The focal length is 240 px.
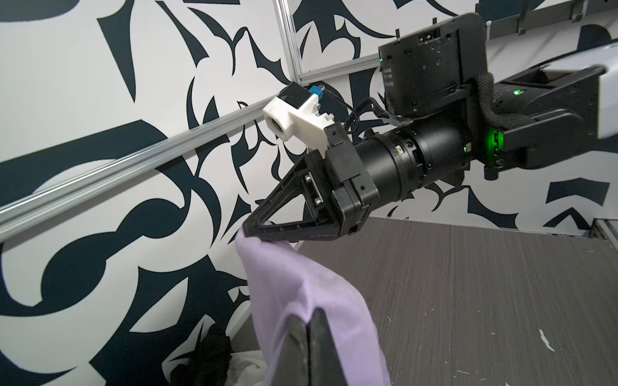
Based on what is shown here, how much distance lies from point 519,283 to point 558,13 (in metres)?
0.490

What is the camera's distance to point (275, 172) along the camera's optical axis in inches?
28.55

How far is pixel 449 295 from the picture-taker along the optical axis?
20.22 inches

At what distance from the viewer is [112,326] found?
393 mm

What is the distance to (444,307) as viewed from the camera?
0.494m

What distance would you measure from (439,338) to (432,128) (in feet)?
1.345

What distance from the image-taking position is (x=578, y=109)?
0.180 metres

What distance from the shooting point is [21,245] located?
0.305m

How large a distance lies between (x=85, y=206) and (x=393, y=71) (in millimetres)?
449

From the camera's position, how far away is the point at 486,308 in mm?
473

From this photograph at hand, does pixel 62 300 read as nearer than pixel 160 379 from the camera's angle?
Yes

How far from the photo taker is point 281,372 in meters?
0.064

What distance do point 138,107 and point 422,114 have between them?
44.5 cm

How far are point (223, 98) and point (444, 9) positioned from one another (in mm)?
533

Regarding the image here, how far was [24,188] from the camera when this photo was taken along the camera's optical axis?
0.303 metres

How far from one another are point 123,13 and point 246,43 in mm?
277

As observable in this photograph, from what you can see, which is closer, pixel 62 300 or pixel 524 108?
pixel 524 108

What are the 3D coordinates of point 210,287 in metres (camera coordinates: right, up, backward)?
(-0.223, -0.199, -0.545)

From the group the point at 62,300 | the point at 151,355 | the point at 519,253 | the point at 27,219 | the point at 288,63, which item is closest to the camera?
the point at 27,219

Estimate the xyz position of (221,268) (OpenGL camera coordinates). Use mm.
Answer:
(-208, -165, -569)

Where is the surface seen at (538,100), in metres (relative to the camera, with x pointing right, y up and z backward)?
(0.174, 0.065, -0.182)

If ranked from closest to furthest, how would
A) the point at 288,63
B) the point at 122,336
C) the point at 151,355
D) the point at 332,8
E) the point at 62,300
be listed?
the point at 62,300 → the point at 122,336 → the point at 151,355 → the point at 332,8 → the point at 288,63

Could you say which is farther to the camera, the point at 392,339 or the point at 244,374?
the point at 392,339
